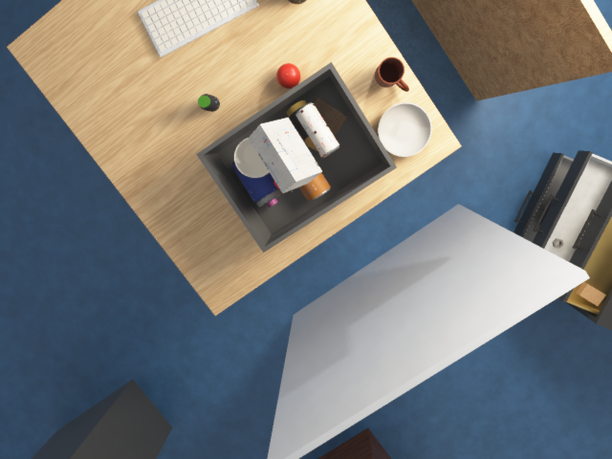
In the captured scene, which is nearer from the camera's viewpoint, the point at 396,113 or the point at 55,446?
the point at 396,113

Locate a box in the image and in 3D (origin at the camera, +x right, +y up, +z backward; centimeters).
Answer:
(284,154), at (-5.0, 17.6, -118.4)

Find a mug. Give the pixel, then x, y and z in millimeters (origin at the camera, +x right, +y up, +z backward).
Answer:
[391,74], at (231, 420, -1363)

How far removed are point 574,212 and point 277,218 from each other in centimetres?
113.8

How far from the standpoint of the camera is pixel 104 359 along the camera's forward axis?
2392 millimetres

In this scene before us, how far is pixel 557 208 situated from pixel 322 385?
104.8 cm

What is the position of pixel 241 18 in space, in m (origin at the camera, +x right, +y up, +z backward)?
(-0.173, 0.566, -1.356)

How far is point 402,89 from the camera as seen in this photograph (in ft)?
4.407

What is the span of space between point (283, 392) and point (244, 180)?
0.707 m

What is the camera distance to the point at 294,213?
1.446m

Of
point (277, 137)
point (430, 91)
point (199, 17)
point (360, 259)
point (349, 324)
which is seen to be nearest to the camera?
point (277, 137)

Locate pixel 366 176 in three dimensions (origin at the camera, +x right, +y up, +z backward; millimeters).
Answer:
(162, 142, -1348)

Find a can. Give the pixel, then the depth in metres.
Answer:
(316, 129), 1.262 metres

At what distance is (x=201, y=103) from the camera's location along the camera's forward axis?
130.1 cm

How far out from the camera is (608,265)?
177.8 cm

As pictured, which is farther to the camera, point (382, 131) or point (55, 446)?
point (55, 446)

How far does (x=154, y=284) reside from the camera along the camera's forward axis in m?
2.313

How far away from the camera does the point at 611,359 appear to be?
2294 millimetres

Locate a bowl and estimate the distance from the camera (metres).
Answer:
(404, 129), 1.389 metres

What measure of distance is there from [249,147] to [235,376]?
143.1 cm

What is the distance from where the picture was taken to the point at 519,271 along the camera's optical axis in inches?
51.58
